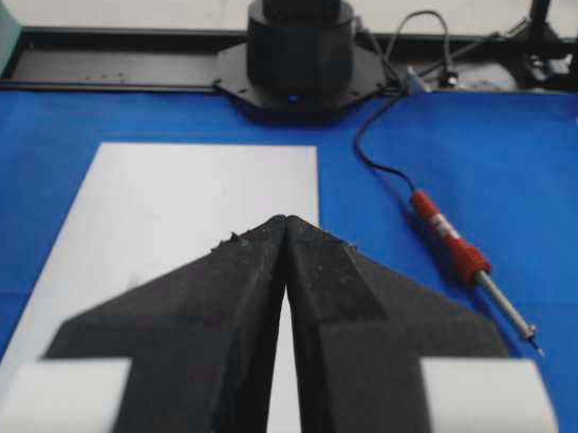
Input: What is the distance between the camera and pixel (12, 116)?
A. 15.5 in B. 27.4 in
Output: B. 27.4 in
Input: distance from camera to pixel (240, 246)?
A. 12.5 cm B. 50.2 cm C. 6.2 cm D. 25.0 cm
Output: A. 12.5 cm
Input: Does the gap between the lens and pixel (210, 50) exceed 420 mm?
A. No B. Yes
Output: B. Yes
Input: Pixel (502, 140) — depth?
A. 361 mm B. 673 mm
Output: B. 673 mm
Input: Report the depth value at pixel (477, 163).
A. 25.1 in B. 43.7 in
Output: A. 25.1 in
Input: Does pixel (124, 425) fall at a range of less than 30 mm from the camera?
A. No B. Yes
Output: A. No
